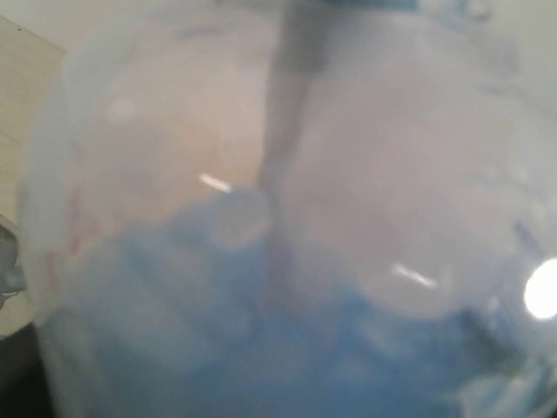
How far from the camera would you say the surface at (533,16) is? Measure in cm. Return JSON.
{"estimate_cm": 31.6}
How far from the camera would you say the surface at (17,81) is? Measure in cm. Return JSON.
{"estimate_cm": 34.0}
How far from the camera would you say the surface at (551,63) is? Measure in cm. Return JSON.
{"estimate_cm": 32.3}
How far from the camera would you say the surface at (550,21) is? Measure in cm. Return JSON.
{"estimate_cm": 31.5}
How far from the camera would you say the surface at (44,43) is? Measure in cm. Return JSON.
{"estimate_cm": 40.5}
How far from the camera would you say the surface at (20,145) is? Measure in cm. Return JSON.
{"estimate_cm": 28.5}
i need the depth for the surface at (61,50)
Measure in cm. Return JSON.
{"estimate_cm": 40.9}
